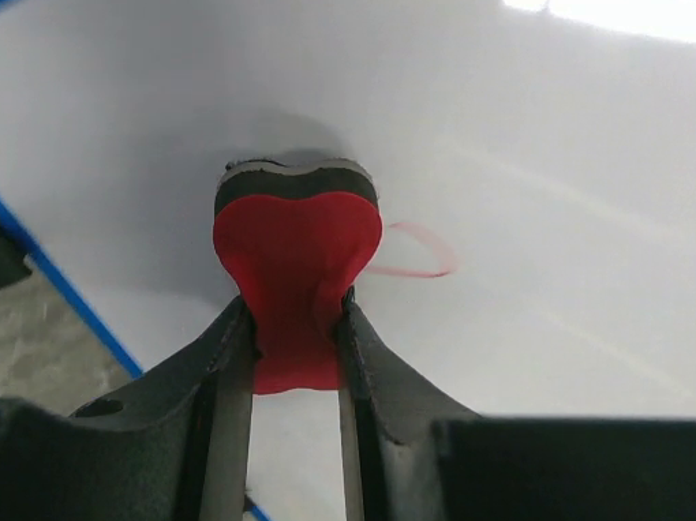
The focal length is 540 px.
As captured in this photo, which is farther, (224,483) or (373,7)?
(373,7)

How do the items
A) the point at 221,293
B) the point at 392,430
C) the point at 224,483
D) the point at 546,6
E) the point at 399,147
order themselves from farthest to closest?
1. the point at 221,293
2. the point at 399,147
3. the point at 546,6
4. the point at 224,483
5. the point at 392,430

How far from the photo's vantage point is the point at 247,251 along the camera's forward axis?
0.388 ft

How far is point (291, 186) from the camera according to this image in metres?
0.115

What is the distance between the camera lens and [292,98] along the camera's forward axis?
0.489 feet

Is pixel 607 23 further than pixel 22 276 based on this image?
No

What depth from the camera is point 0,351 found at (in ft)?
0.619

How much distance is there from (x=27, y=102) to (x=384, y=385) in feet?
0.443

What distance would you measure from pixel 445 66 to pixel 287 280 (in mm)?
73

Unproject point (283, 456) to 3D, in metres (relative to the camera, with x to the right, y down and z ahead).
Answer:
(-0.028, 0.083, 0.227)

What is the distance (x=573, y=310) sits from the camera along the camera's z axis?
0.602ft

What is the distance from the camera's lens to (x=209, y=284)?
18.2cm

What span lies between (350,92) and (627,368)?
5.52 inches

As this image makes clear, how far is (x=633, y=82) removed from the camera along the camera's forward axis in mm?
145

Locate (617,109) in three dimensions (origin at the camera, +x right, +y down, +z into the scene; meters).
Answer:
(0.074, -0.042, 0.149)

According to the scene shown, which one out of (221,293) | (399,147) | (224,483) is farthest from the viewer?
(221,293)

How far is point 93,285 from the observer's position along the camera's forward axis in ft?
0.597

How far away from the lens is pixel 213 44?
0.466 feet

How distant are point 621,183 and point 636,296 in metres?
0.043

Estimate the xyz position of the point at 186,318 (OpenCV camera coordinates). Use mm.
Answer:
(-58, 21, 189)

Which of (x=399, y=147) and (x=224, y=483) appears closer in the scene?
(x=224, y=483)

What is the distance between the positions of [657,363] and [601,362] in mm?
20

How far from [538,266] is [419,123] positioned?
0.205 ft
